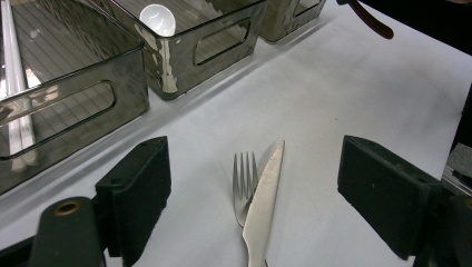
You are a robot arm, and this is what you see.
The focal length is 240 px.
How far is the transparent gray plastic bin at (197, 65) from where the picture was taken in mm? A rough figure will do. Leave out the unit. 244
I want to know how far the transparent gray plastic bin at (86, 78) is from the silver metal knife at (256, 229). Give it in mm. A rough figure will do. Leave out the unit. 166
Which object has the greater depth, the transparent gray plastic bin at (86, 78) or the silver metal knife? silver metal knife
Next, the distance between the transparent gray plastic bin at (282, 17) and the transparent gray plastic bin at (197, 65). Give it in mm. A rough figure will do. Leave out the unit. 149
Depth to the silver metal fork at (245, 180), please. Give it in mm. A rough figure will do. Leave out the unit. 217
